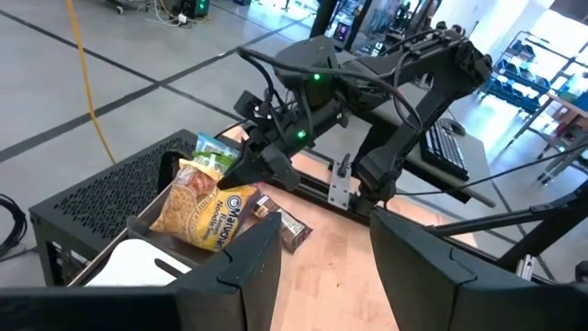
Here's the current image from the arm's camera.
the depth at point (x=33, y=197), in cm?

approximately 136.8 cm

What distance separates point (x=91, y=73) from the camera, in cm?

approximately 235.5 cm

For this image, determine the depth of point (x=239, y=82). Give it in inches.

approximately 124.6 in

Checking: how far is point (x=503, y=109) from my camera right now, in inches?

approximately 202.4 in

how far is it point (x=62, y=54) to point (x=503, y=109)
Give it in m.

approximately 6.177 m

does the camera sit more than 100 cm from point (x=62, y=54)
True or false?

true

